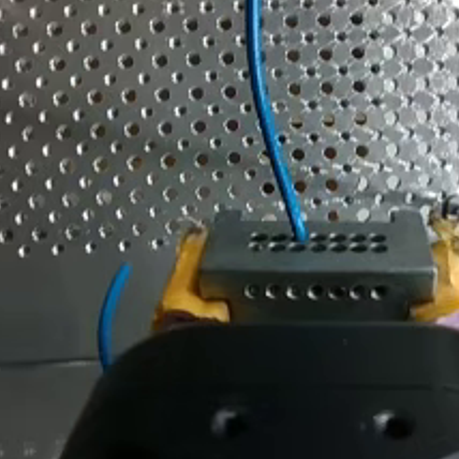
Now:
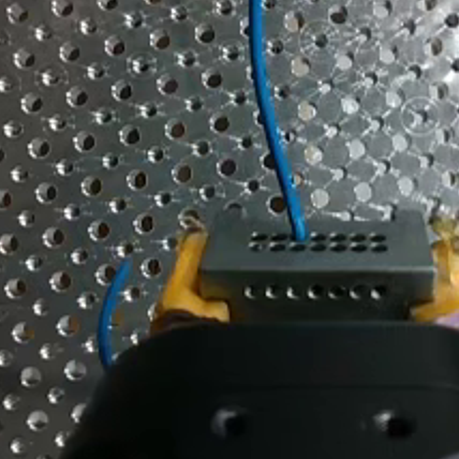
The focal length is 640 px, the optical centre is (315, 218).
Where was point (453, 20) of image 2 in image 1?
out of view
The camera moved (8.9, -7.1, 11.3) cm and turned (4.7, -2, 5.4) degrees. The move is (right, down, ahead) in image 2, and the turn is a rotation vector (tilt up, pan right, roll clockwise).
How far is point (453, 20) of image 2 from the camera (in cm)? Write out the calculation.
In image 1: out of view, so can't triangulate
Depth by eye ~ 29.4 cm
